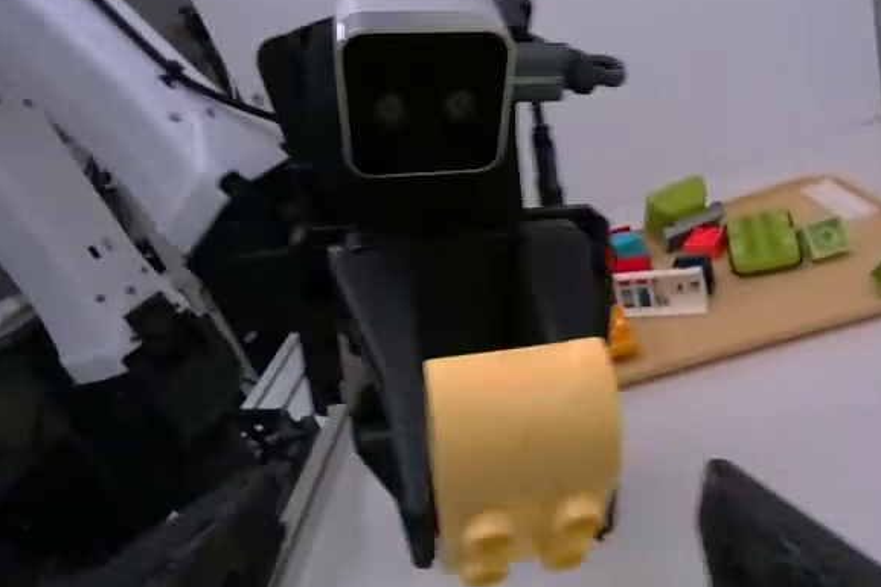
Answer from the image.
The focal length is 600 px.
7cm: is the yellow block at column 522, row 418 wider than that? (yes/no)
no
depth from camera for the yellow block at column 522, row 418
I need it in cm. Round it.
Close to 11cm.
